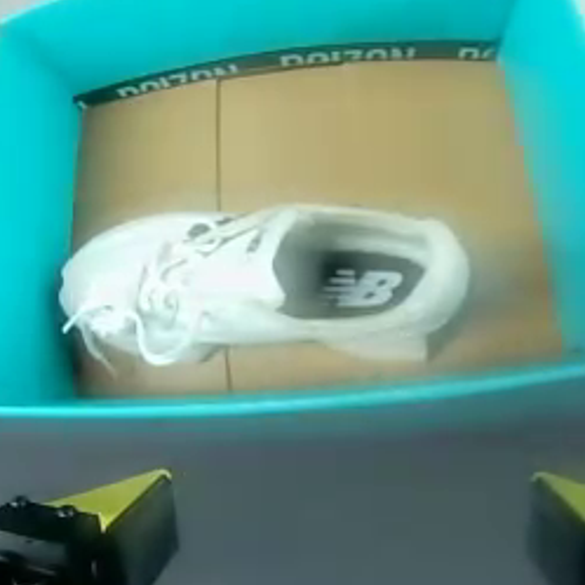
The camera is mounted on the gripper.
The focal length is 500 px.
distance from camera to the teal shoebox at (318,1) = 31.8 cm.
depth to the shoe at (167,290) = 27.9 cm.
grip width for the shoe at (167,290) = 7.1 cm.
